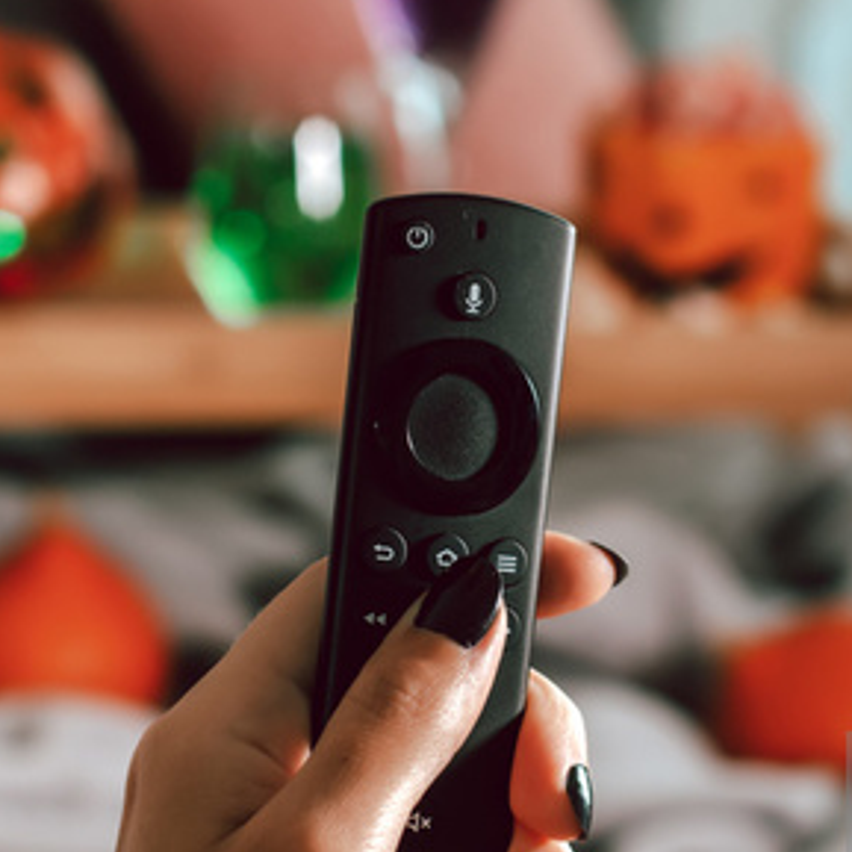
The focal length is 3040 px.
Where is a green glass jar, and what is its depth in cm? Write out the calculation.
Location: (278, 213)
Opposite edges: (231, 319), (322, 113)
Span in the image = sqrt((322 - 231)^2 + (319 - 113)^2) = 225 px
True span: about 8.4 cm
Depth = focal length * true span / span in the image = 3040 * 8.4 / 225 = 113.5 cm
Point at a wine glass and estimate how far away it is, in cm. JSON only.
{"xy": [434, 13], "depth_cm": 116.4}
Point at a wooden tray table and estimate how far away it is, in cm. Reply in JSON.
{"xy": [278, 367], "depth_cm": 111.4}
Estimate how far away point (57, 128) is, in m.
1.098
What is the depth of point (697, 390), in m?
1.152
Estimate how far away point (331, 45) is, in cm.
147.0
